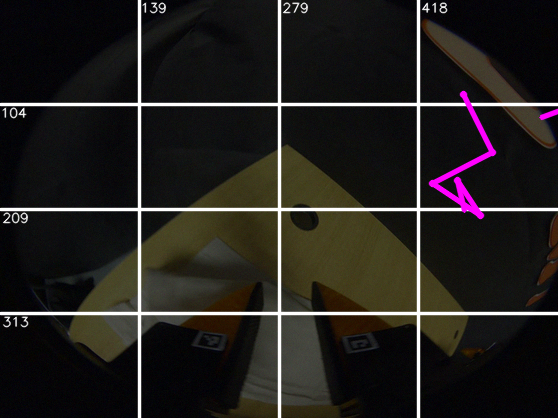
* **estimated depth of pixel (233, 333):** 6.8cm
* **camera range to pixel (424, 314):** 31.5cm
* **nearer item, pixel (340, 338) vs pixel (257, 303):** pixel (340, 338)
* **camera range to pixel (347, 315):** 8.4cm
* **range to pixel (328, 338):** 6.6cm
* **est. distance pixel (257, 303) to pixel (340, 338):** 6.4cm
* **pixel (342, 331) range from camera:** 6.9cm
